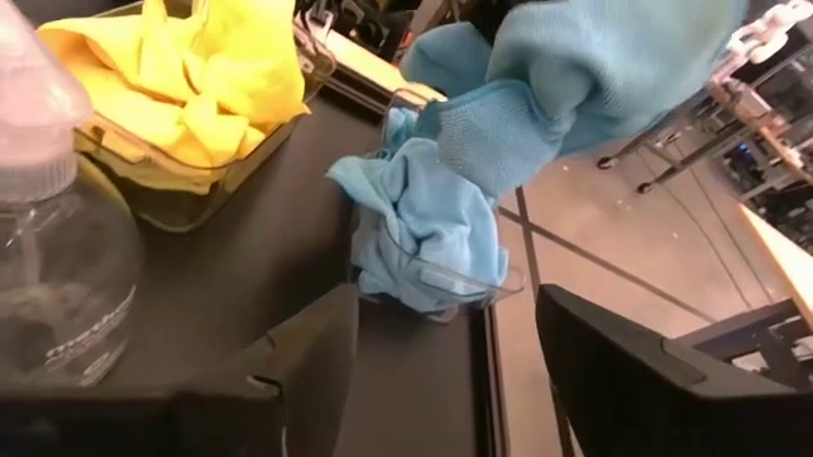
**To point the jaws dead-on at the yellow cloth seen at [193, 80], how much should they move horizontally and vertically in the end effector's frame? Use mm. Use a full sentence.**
To center the yellow cloth seen at [193, 80] on the tool axis, the gripper moves 179 mm left and 53 mm up.

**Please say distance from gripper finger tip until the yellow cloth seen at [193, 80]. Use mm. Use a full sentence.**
The separation between the fingertips and the yellow cloth seen at [193, 80] measures 308 mm.

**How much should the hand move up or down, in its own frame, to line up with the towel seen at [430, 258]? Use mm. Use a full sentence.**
The up/down offset of the towel seen at [430, 258] from the tool axis, in the tool frame, is 100 mm down.

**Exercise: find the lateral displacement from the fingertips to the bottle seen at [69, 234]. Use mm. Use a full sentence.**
For the fingers to line up with the bottle seen at [69, 234], the hand should shift 146 mm left.

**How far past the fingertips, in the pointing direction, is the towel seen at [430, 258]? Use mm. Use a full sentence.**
Measured along the approach axis, the fingertips are short of the towel seen at [430, 258] by 249 mm.

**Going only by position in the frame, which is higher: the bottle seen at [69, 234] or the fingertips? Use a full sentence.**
In the frame, the bottle seen at [69, 234] appears higher than the fingertips.

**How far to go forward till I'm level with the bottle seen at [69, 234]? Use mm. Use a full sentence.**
Measured along the approach axis, the fingertips are short of the bottle seen at [69, 234] by 56 mm.

